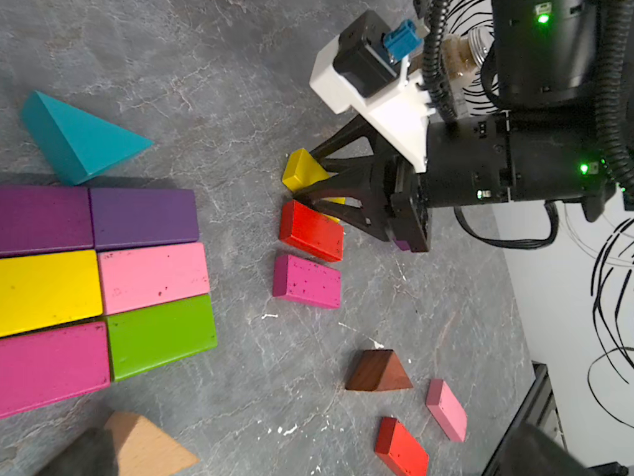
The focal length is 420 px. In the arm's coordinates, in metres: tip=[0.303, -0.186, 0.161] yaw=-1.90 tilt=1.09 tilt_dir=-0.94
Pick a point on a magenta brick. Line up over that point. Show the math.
Magenta brick: pixel (305, 281)
Spot straight below the gripper: (61, 407)
Offset right in the image ≈ 0.148 m
Offset up in the image ≈ 0.072 m
Image right, in the arm's axes = (cos(yaw), sin(yaw)) = (cos(-1.90), sin(-1.90)) = (-0.323, -0.946)
Image up, in the arm's axes = (-sin(yaw), cos(yaw)) = (0.946, -0.323)
Move = offset right * image right + offset up * image up = 0.148 * (-0.323, -0.946) + 0.072 * (0.946, -0.323) = (0.020, -0.163) m
Goal = tip + move = (0.303, -0.186) + (0.020, -0.163) = (0.323, -0.349) m
Distance to move = sqrt(0.020^2 + (-0.163)^2) = 0.164 m
Already lined up (within 0.02 m)? 0.164 >= 0.02, so no
